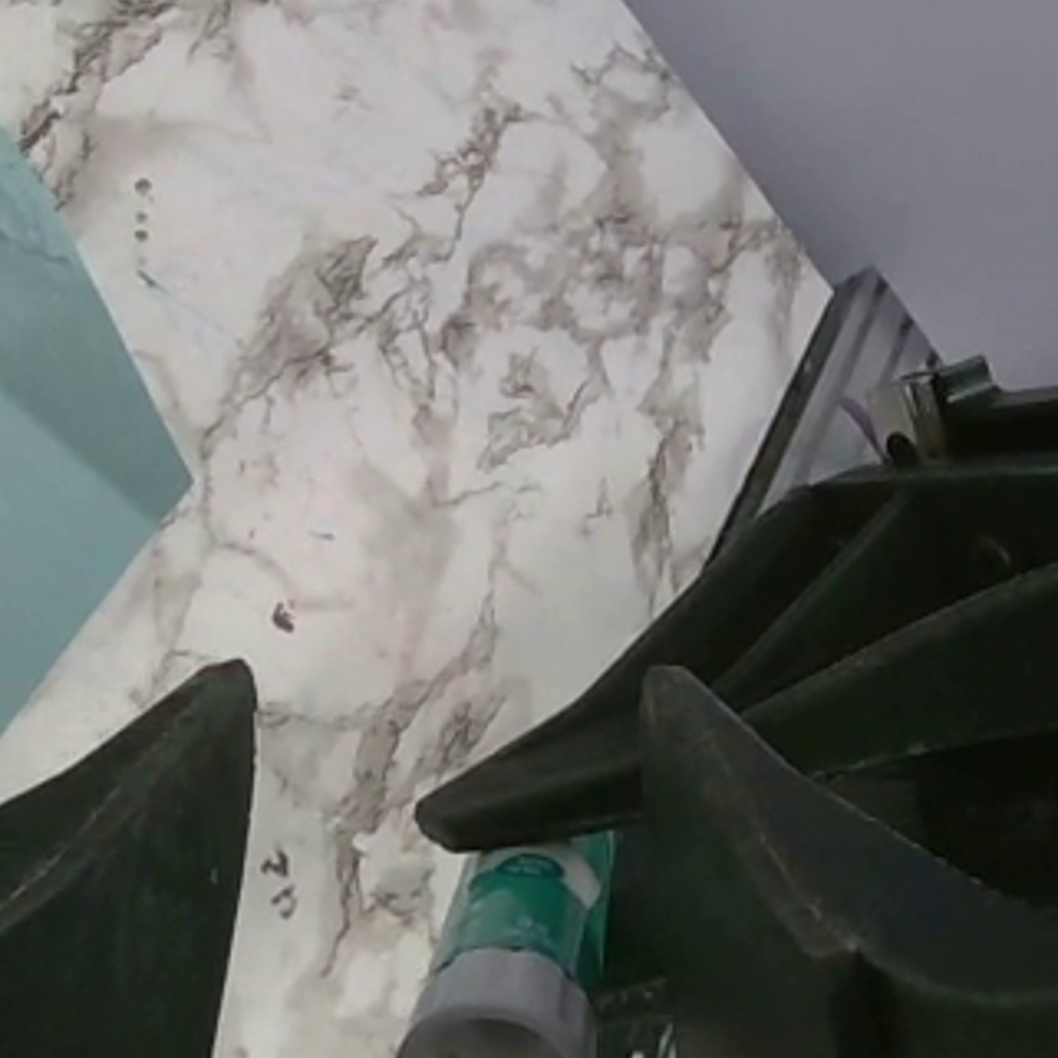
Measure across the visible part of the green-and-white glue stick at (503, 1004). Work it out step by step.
True span ≈ 1.8 cm
Opposite edges: (419, 998), (593, 1012)
Apparent span = sqrt((593 - 419)^2 + (1012 - 998)^2) = 175 px
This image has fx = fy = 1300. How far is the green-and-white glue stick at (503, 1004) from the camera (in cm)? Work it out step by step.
Depth = focal length * true span / apparent span = 1300 * 1.8 / 175 = 13.4 cm
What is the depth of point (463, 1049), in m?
0.13
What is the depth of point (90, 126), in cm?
43.5
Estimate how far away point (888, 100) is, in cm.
73.0
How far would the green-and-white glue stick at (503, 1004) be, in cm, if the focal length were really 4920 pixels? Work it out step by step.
Depth = focal length * true span / apparent span = 4920 * 1.8 / 175 = 50.6 cm
